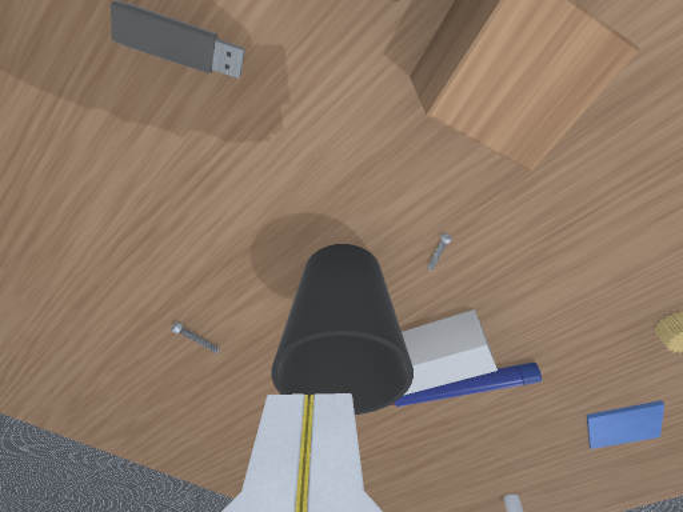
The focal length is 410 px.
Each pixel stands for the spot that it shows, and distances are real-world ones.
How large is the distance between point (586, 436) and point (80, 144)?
1.517 feet

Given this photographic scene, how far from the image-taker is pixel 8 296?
0.274 meters

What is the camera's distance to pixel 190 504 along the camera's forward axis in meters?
2.281

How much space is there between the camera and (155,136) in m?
0.204

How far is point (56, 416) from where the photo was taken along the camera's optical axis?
0.369m

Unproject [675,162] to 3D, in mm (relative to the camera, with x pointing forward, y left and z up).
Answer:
(211, -171, 48)

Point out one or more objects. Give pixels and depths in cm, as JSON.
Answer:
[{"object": "marker", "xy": [476, 384], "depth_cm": 31.3}, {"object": "cup", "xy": [346, 308], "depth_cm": 19.2}, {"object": "USB stick", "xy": [174, 40], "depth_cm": 17.0}, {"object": "gear", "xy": [671, 332], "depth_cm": 27.6}, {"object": "block", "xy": [518, 72], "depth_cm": 13.7}, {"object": "bolt", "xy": [439, 250], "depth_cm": 24.2}]

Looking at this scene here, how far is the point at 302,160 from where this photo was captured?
21.1cm

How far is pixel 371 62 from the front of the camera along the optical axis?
0.182 m

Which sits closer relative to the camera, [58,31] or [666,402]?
[58,31]

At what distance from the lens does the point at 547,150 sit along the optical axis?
15.4 cm

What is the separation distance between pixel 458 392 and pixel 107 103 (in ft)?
0.964

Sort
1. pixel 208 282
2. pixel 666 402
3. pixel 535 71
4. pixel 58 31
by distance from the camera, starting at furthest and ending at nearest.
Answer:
pixel 666 402 > pixel 208 282 > pixel 58 31 > pixel 535 71

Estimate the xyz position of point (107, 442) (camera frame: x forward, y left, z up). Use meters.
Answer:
(0.397, 0.226, -0.180)

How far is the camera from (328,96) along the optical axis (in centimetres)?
19.1

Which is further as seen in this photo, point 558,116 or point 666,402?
point 666,402

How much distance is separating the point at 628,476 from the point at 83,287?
0.549 meters

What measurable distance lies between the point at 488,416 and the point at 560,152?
251 mm
